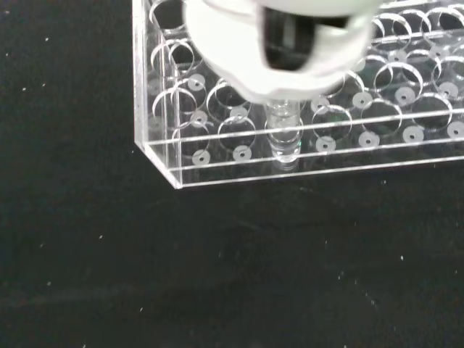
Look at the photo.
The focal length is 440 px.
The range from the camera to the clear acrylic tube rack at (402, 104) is 10 in.
